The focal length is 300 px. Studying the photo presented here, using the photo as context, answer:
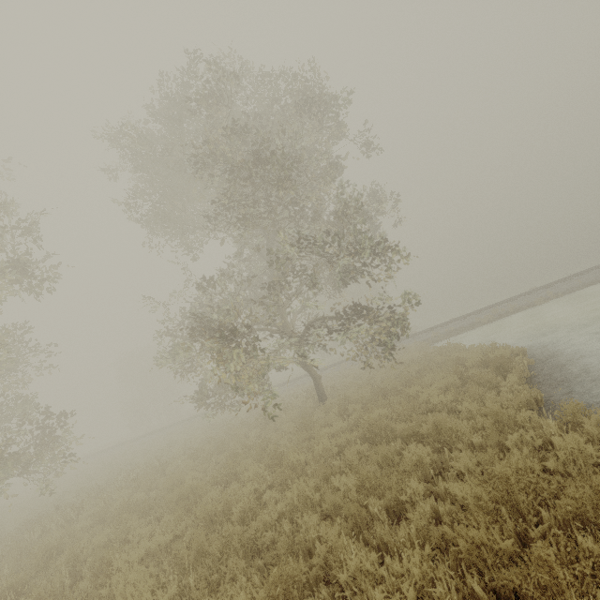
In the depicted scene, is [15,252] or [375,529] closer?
[375,529]

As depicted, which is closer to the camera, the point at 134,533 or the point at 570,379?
the point at 134,533

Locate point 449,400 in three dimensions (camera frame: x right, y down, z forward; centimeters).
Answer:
(377, 254, 756)

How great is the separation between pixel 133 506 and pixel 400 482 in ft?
26.0

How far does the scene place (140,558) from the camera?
554cm

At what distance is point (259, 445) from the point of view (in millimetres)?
9898

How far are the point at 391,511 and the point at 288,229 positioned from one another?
989cm

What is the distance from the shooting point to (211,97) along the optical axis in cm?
1065

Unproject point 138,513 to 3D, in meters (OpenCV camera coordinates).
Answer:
(-4.47, 5.89, 8.29)

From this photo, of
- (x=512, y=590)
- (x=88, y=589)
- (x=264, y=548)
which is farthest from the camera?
(x=88, y=589)

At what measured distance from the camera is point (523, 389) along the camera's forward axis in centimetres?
664

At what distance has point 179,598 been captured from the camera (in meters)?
4.18

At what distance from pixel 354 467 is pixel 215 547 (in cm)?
279

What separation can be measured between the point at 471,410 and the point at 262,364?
18.1ft

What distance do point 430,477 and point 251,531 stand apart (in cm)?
313

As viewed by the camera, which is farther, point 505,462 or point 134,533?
point 134,533

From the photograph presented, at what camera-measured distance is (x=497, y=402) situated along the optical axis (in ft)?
21.5

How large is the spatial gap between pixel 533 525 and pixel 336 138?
46.9 feet

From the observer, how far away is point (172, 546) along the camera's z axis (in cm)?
582

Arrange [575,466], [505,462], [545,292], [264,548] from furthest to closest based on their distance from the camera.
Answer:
1. [545,292]
2. [264,548]
3. [575,466]
4. [505,462]

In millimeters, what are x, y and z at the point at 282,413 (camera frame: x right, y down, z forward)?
(-837, 5497, 14477)

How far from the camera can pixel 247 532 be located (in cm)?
509

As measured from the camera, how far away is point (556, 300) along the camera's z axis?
2180cm
